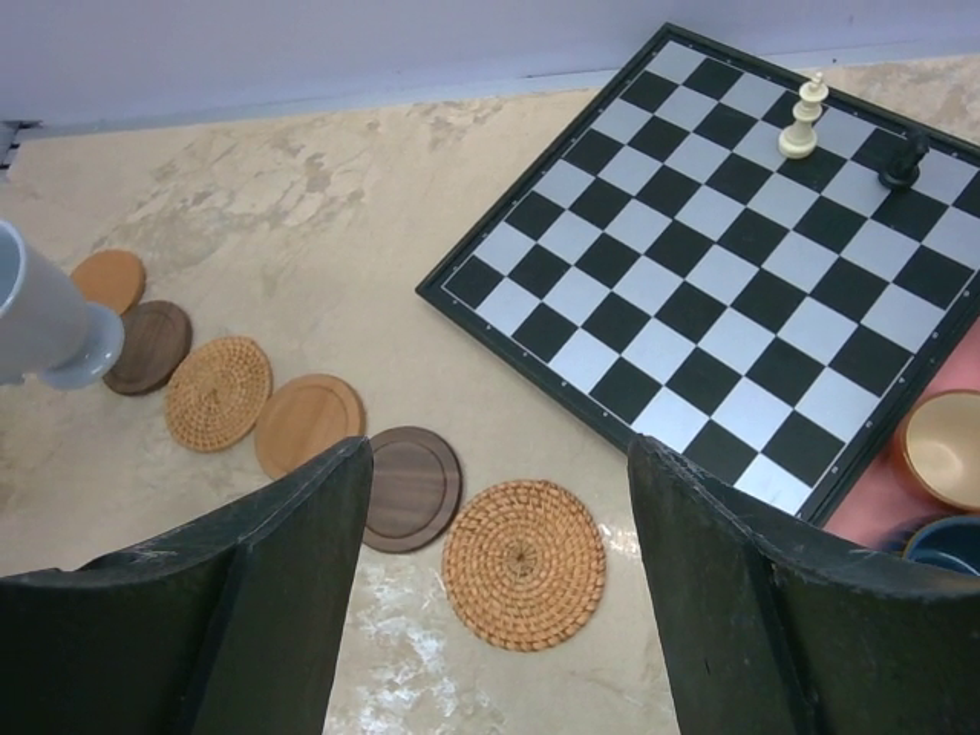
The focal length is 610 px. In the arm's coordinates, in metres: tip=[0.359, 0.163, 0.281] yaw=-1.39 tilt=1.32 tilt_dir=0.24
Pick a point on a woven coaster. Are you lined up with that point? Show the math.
Woven coaster: at (522, 555)
Going straight down, the gripper lands at: (599, 573)
Error right in the image ≈ -0.048 m
Error up in the image ≈ 0.013 m
Image right, in the arm's axes = (cos(yaw), sin(yaw)) = (cos(-1.39), sin(-1.39)) = (0.180, -0.984)
Image up, in the arm's axes = (-sin(yaw), cos(yaw)) = (0.984, 0.180)
Move = error right × image right + error up × image up = -0.048 × (0.180, -0.984) + 0.013 × (0.984, 0.180) = (0.004, 0.050) m
Target = tip + move = (0.359, 0.163) + (0.004, 0.050) = (0.363, 0.213) m
Length of the move = √(0.004² + 0.050²) = 0.050 m
Lined up (within 0.02 m)? 0.050 ≥ 0.02, so no
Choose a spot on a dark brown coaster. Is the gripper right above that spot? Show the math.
Dark brown coaster: at (417, 489)
Going straight down, the gripper lands at: (599, 573)
Error right in the image ≈ -0.122 m
Error up in the image ≈ 0.060 m
Image right, in the arm's axes = (cos(yaw), sin(yaw)) = (cos(-1.39), sin(-1.39)) = (0.180, -0.984)
Image up, in the arm's axes = (-sin(yaw), cos(yaw)) = (0.984, 0.180)
Move = error right × image right + error up × image up = -0.122 × (0.180, -0.984) + 0.060 × (0.984, 0.180) = (0.037, 0.131) m
Target = tip + move = (0.359, 0.163) + (0.037, 0.131) = (0.396, 0.294) m
Length of the move = √(0.037² + 0.131²) = 0.136 m
Lined up (within 0.02 m)? 0.136 ≥ 0.02, so no
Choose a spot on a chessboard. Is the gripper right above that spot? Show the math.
Chessboard: at (743, 305)
Going straight down, the gripper lands at: (599, 573)
Error right in the image ≈ 0.109 m
Error up in the image ≈ 0.165 m
Image right, in the arm's axes = (cos(yaw), sin(yaw)) = (cos(-1.39), sin(-1.39)) = (0.180, -0.984)
Image up, in the arm's axes = (-sin(yaw), cos(yaw)) = (0.984, 0.180)
Move = error right × image right + error up × image up = 0.109 × (0.180, -0.984) + 0.165 × (0.984, 0.180) = (0.182, -0.078) m
Target = tip + move = (0.359, 0.163) + (0.182, -0.078) = (0.541, 0.085) m
Length of the move = √(0.182² + (-0.078)²) = 0.198 m
Lined up (within 0.02 m)? 0.198 ≥ 0.02, so no
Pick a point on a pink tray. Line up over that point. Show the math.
Pink tray: at (882, 501)
Going straight down, the gripper lands at: (599, 573)
Error right in the image ≈ 0.170 m
Error up in the image ≈ 0.036 m
Image right, in the arm's axes = (cos(yaw), sin(yaw)) = (cos(-1.39), sin(-1.39)) = (0.180, -0.984)
Image up, in the arm's axes = (-sin(yaw), cos(yaw)) = (0.984, 0.180)
Move = error right × image right + error up × image up = 0.170 × (0.180, -0.984) + 0.036 × (0.984, 0.180) = (0.066, -0.161) m
Target = tip + move = (0.359, 0.163) + (0.066, -0.161) = (0.425, 0.002) m
Length of the move = √(0.066² + (-0.161)²) = 0.174 m
Lined up before moving (within 0.02 m)? 0.174 ≥ 0.02, so no
